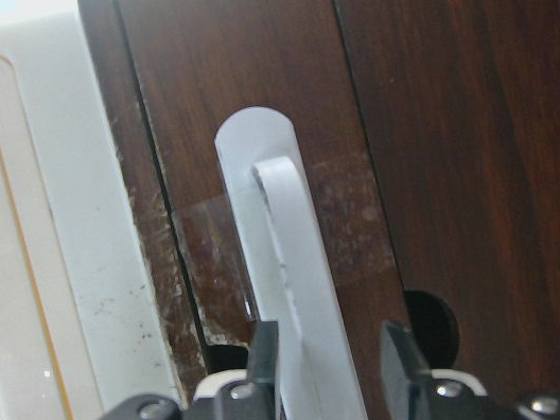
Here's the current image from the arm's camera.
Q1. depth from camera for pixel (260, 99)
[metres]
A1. The depth is 0.188 m.

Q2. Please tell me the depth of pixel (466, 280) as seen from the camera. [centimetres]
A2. 19.7 cm or so.

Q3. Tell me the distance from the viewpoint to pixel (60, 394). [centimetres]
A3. Pixel (60, 394) sits about 18.1 cm away.

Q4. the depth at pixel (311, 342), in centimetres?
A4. About 15.1 cm from the camera.

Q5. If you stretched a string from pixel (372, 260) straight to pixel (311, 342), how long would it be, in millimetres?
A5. The distance is about 52 mm.

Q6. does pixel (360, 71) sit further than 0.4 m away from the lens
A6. no

